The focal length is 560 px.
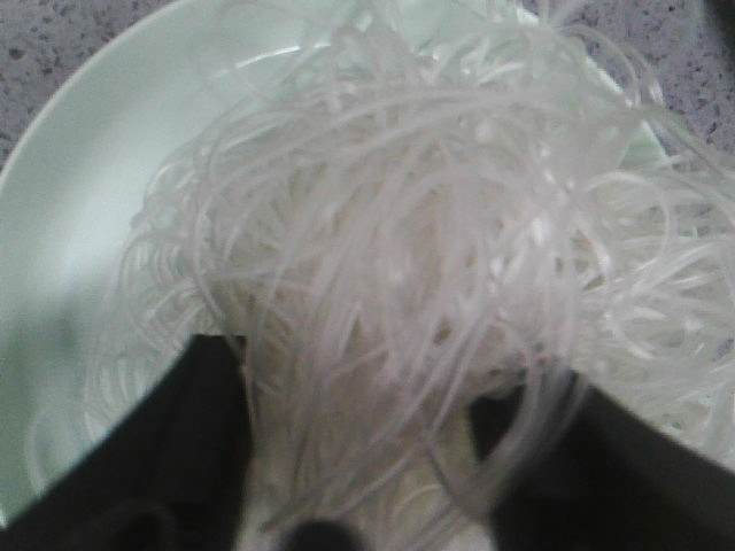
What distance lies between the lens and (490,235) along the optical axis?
0.107 meters

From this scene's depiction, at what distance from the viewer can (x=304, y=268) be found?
0.109 metres

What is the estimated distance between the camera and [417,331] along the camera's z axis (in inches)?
3.88

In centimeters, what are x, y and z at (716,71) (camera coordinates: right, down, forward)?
(10.8, -5.5, 17.6)

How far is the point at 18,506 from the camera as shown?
0.125 m

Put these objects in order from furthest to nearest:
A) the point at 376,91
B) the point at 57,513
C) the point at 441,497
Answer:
the point at 376,91, the point at 441,497, the point at 57,513

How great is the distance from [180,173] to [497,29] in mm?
90

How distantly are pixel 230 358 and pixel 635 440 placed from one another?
6.6 centimetres

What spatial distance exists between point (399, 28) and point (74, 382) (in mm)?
122

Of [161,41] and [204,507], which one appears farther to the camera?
[161,41]

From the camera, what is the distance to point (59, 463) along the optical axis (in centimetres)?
13.3

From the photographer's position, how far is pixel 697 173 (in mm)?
167

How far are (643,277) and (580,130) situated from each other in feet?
0.131

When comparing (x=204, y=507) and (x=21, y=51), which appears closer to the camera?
(x=204, y=507)

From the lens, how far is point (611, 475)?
0.256ft

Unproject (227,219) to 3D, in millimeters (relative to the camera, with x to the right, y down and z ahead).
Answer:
(-32, -7, 129)

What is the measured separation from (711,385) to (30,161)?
0.184 meters

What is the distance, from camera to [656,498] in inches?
2.76

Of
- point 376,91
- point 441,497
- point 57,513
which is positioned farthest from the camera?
point 376,91

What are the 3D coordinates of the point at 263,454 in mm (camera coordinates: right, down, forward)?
(-19, 38, 105)

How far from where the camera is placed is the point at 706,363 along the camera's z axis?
0.158 metres

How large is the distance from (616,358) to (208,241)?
0.103m

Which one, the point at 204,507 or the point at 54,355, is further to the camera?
the point at 54,355
